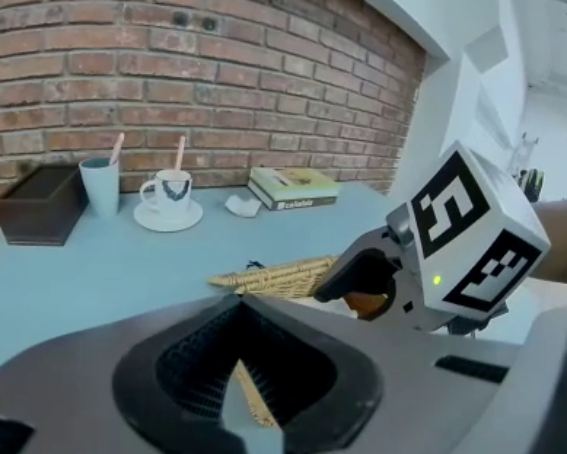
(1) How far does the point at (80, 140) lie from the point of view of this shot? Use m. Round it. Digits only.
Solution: 0.35
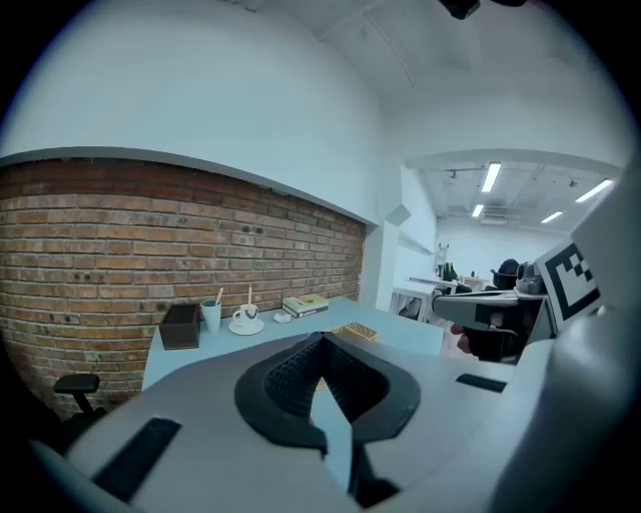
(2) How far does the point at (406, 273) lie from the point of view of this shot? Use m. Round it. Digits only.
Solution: 2.84
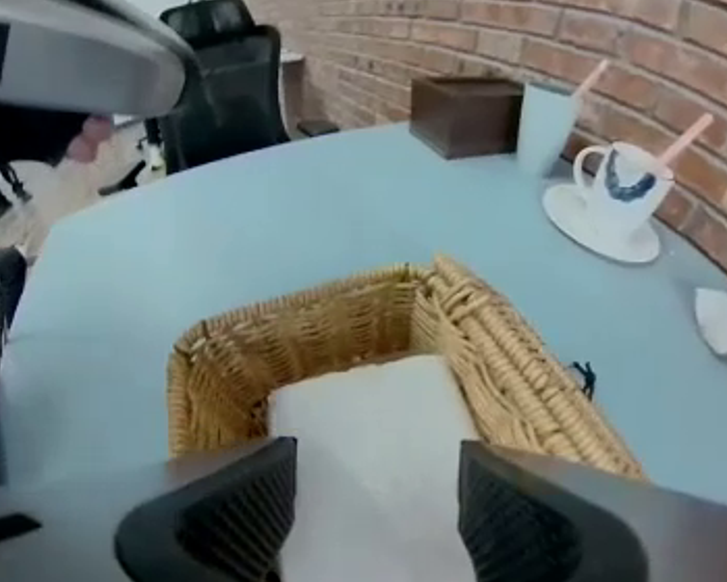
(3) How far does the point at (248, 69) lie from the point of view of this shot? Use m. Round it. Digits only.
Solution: 0.99
